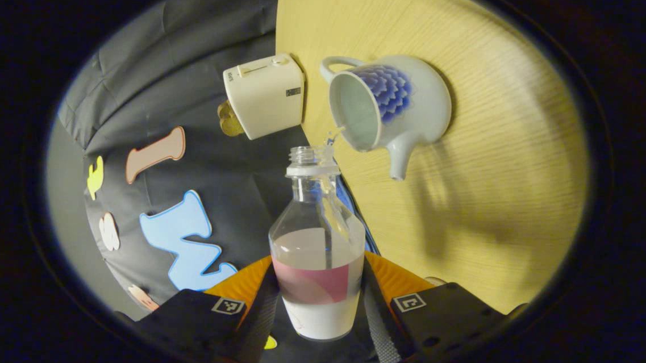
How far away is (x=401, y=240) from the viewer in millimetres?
284

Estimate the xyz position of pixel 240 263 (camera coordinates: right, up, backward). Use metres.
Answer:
(-0.244, -0.286, -0.454)

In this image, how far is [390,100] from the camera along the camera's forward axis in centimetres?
9.3

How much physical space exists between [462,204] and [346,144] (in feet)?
0.772

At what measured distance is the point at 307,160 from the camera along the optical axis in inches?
4.20

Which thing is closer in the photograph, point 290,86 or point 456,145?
point 456,145

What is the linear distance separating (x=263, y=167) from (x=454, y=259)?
20.41 inches

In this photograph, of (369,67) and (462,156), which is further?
(462,156)

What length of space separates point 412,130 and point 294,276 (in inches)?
5.15

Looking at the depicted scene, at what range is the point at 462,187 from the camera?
0.134 m

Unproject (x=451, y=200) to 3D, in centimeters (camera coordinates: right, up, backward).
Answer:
(13.5, -2.4, -15.4)

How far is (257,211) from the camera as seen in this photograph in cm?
49.2

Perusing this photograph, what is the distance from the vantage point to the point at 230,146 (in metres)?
0.507

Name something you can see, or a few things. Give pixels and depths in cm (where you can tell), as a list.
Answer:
- clear bottle (316, 253)
- white teapot (399, 105): 9.6 cm
- cream toaster (263, 95): 30.4 cm
- pale wood-grain table (495, 156)

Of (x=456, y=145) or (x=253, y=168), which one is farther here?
(x=253, y=168)

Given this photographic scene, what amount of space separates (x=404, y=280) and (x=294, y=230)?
0.077 m

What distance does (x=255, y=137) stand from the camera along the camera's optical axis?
0.475 meters

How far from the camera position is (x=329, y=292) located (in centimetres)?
9.4
